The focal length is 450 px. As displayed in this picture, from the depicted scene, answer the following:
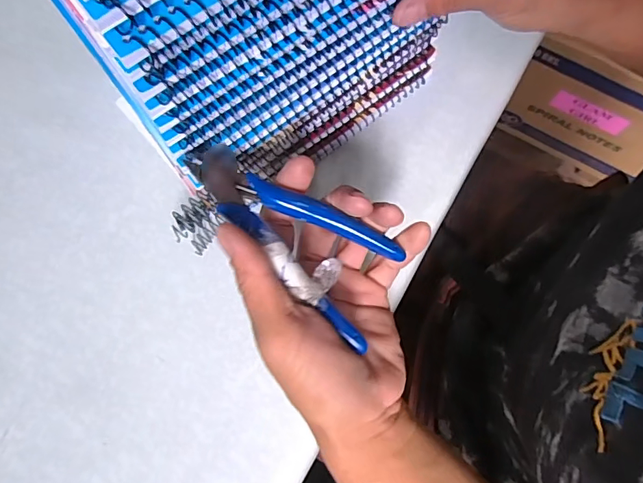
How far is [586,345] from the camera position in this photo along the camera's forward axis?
0.739 feet

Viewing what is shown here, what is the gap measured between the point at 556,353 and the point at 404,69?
20.8cm

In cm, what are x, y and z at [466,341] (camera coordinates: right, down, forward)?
(12.6, 8.7, 39.6)

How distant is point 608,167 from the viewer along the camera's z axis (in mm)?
956

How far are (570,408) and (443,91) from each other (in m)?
0.238

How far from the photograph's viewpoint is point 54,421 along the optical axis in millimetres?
295

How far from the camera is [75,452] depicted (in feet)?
0.953

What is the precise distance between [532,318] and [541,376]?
2.42 inches

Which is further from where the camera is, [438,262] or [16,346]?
[438,262]

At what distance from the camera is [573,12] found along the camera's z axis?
246 millimetres

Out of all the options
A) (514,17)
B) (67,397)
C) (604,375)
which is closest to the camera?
(604,375)

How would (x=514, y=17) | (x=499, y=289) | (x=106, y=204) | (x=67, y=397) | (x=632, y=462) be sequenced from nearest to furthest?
(x=632, y=462)
(x=514, y=17)
(x=67, y=397)
(x=106, y=204)
(x=499, y=289)

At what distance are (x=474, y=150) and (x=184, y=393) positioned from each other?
270mm

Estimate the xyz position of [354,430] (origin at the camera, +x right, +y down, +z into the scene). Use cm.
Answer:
(1.5, 8.5, 20.4)

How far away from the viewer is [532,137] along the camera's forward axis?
99.6 centimetres

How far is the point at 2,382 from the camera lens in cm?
30.1

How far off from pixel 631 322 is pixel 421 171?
0.168 m

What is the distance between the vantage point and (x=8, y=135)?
0.346 meters

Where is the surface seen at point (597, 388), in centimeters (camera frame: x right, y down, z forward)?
(12.6, 6.7, 20.7)

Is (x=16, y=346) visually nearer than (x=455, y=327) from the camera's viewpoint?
Yes

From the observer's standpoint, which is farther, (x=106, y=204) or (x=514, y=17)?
(x=106, y=204)

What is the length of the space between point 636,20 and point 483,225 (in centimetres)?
21.0

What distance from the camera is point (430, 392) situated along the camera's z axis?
1.302 ft
